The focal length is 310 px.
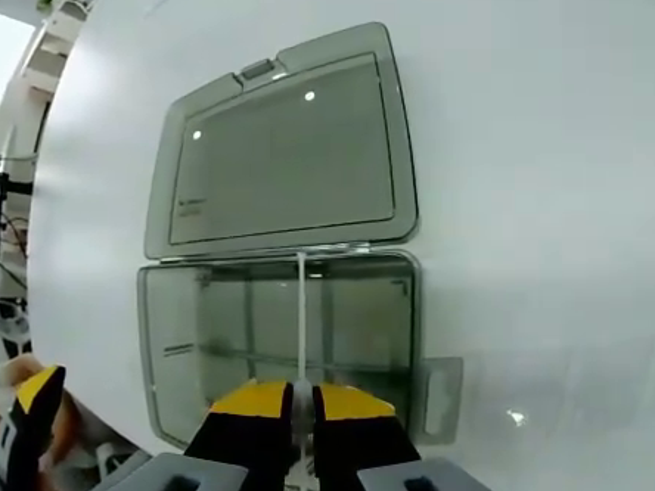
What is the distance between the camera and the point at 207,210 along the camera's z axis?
0.556 ft

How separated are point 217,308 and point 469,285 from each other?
155 millimetres

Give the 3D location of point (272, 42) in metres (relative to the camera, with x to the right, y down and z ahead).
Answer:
(-0.039, -0.156, 0.199)

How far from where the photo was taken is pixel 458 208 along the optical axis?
0.469 ft

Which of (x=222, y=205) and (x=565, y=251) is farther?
(x=222, y=205)

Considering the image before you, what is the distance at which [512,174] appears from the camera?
0.132 metres

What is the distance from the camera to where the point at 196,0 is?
25.5cm

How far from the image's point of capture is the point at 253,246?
15.1 cm

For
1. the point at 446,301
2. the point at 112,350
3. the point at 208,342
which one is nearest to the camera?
the point at 446,301

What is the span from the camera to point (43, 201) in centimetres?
42.1

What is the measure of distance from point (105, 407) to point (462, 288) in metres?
0.400

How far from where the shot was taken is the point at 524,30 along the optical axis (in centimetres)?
12.6

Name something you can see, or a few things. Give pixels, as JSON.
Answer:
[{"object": "divider", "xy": [301, 326]}]

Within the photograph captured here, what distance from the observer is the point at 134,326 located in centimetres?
24.1

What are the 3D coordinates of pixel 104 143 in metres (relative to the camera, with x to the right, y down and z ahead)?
(-0.276, -0.128, 0.301)

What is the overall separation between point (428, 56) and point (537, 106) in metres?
0.069

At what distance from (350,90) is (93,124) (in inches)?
15.88

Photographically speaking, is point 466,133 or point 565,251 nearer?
point 565,251
